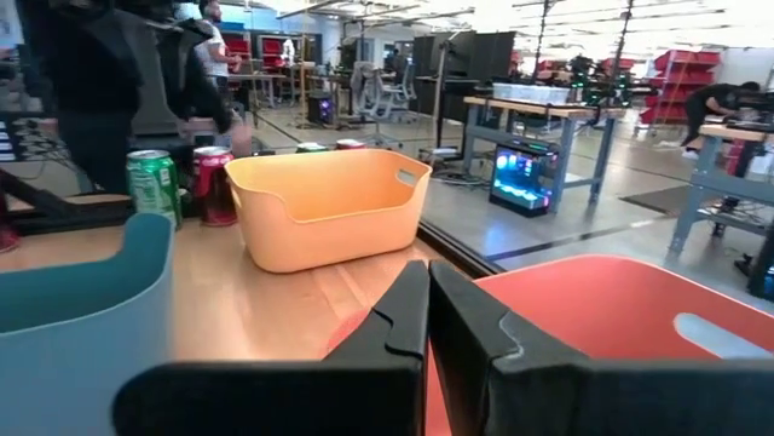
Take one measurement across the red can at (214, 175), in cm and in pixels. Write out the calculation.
Actual size ~ 13.1 cm
Edges: (213, 146), (216, 225)
Apparent size = sqrt((216 - 213)**2 + (225 - 146)**2) = 79 px
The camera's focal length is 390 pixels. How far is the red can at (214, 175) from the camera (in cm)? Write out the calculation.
Depth = focal length * actual size / apparent size = 390 * 13.1 / 79 = 64.7 cm
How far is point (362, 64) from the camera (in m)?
4.999
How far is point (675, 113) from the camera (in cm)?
460.0
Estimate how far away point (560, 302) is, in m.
0.310
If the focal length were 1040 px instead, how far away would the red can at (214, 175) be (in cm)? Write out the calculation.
Depth = focal length * actual size / apparent size = 1040 * 13.1 / 79 = 172.5 cm
